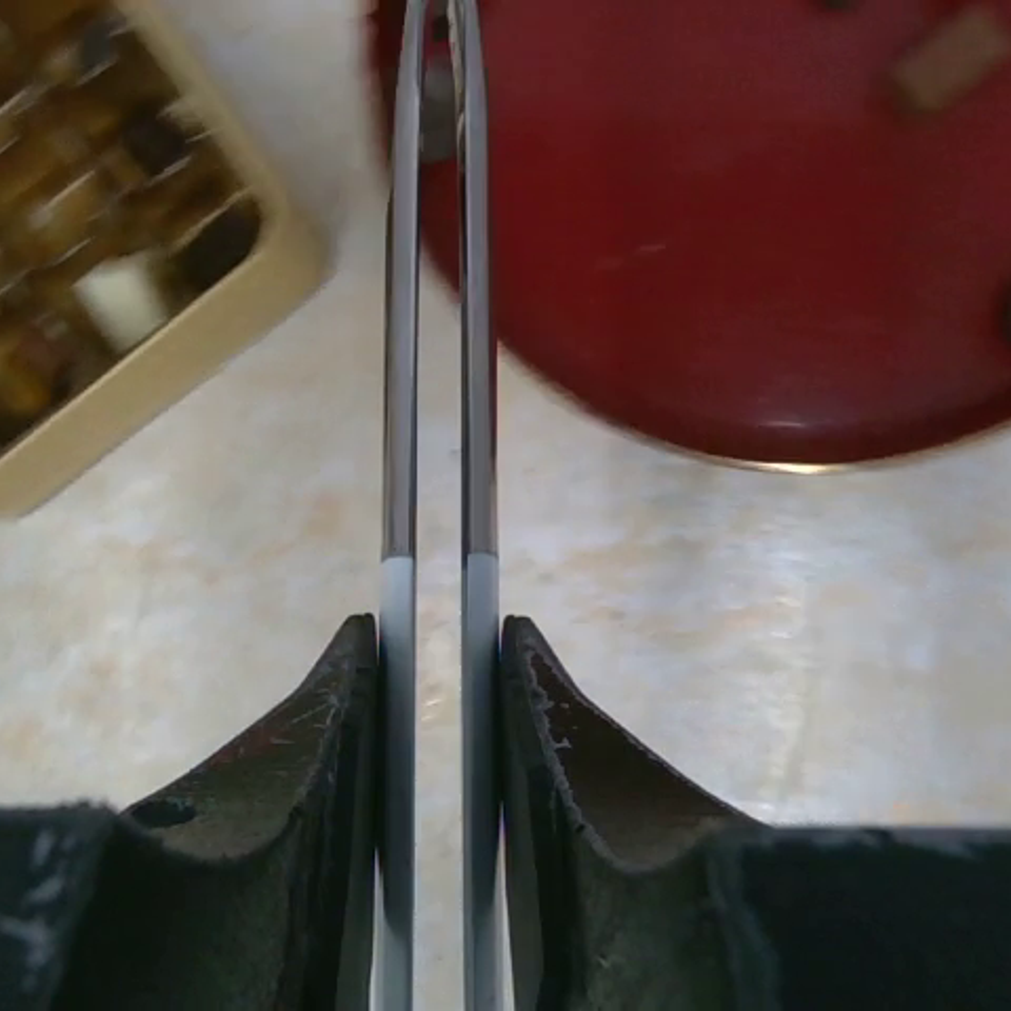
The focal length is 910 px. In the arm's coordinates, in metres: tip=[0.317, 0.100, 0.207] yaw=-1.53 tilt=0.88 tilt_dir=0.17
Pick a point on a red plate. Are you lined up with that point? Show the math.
Red plate: pixel (765, 241)
Where the gripper would land, going straight down: (531, 567)
Offset right in the image ≈ 0.082 m
Offset up in the image ≈ 0.117 m
Image right, in the arm's axes = (cos(yaw), sin(yaw)) = (cos(-1.53), sin(-1.53)) = (0.041, -0.999)
Image up, in the arm's axes = (-sin(yaw), cos(yaw)) = (0.999, 0.041)
Move = offset right · image right + offset up · image up = 0.082 · (0.041, -0.999) + 0.117 · (0.999, 0.041) = (0.120, -0.077) m
Target = tip + move = (0.317, 0.100) + (0.120, -0.077) = (0.437, 0.023) m
Length of the move = √(0.120² + (-0.077)²) = 0.143 m
Lined up (within 0.02 m)? 0.143 ≥ 0.02, so no
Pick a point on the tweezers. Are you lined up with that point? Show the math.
Tweezers: pixel (394, 953)
Where the gripper would land, going straight down: (531, 567)
Offset right in the image ≈ -0.001 m
Offset up in the image ≈ -0.035 m
Image right, in the arm's axes = (cos(yaw), sin(yaw)) = (cos(-1.53), sin(-1.53)) = (0.041, -0.999)
Image up, in the arm's axes = (-sin(yaw), cos(yaw)) = (0.999, 0.041)
Move = offset right · image right + offset up · image up = -0.001 · (0.041, -0.999) + (-0.035) · (0.999, 0.041) = (-0.035, 0.000) m
Target = tip + move = (0.317, 0.100) + (-0.035, 0.000) = (0.282, 0.100) m
Length of the move = √((-0.035)² + 0.000²) = 0.035 m
Lined up (within 0.02 m)? 0.035 ≥ 0.02, so no
